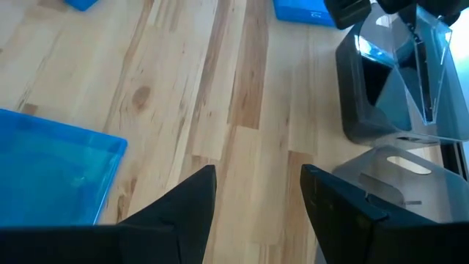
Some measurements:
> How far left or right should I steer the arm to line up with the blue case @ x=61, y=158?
left by 7.6 in
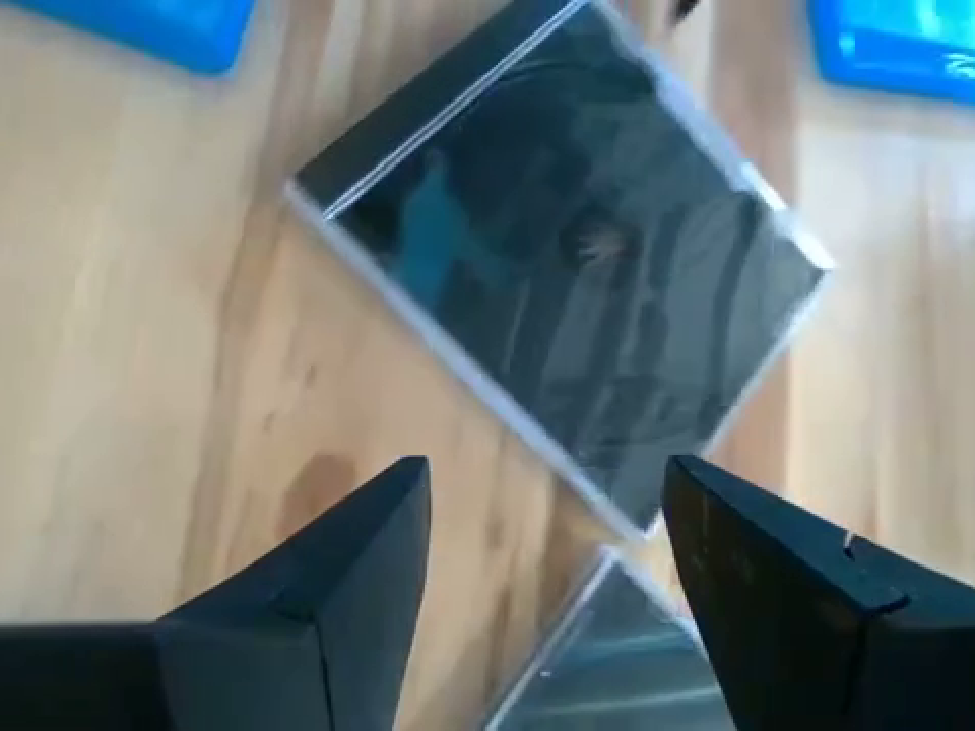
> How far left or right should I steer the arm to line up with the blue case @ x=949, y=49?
right by 6.8 in
